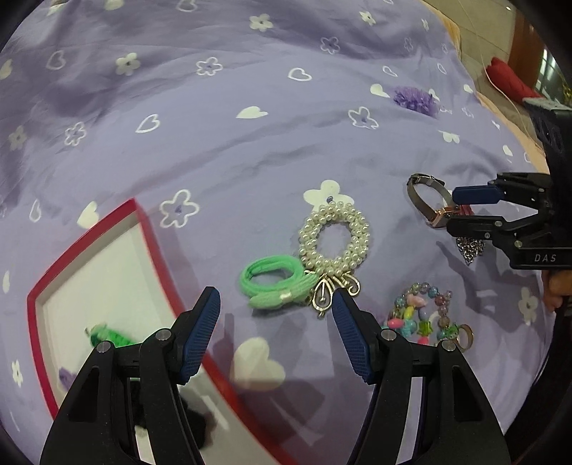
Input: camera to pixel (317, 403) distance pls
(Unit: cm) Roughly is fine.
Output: 11 cm
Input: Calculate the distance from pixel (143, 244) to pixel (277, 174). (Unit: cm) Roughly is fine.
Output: 14 cm
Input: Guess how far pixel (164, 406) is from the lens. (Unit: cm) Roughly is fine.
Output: 4 cm
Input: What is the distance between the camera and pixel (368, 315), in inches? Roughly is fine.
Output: 3 in
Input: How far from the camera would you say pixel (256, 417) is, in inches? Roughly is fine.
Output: 4 in
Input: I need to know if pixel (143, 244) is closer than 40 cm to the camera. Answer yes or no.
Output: yes
